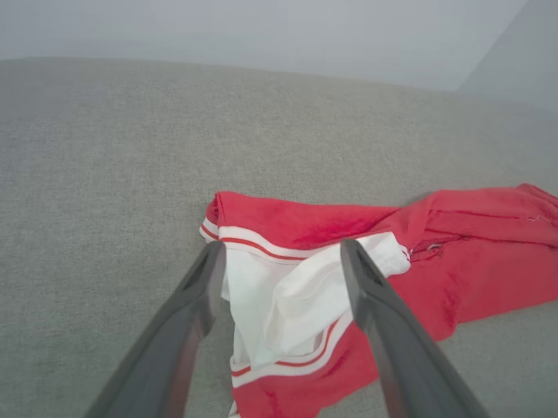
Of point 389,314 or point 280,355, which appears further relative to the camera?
point 280,355

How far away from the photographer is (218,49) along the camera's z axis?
1.803 feet

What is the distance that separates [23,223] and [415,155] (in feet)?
1.355

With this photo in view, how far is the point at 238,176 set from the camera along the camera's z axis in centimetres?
29.3

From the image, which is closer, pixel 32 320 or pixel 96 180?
pixel 32 320

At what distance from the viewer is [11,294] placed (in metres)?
0.207

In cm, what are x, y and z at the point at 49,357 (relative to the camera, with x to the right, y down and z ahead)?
(-15.5, 10.1, 19.6)

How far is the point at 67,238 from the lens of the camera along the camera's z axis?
0.766ft

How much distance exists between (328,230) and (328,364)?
10.7 cm

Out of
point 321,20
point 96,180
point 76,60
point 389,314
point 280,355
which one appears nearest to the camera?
point 389,314

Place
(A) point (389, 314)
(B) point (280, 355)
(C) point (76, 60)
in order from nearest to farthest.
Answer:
1. (A) point (389, 314)
2. (B) point (280, 355)
3. (C) point (76, 60)

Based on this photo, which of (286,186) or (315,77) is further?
(315,77)

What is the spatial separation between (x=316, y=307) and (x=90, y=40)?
0.590m

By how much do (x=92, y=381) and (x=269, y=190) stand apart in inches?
7.91

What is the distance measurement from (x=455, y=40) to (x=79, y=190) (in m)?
0.788

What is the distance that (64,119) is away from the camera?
0.299m

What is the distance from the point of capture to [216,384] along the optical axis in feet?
0.691

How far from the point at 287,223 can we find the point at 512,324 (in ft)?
0.830

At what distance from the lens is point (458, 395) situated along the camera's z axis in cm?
5.4

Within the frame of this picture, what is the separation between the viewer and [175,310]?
73mm

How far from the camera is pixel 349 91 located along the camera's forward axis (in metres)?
0.424

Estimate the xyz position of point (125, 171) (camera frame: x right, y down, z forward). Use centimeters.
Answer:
(-14.4, -3.5, 27.4)

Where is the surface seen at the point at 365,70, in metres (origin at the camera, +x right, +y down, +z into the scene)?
(0.203, -0.326, 0.656)
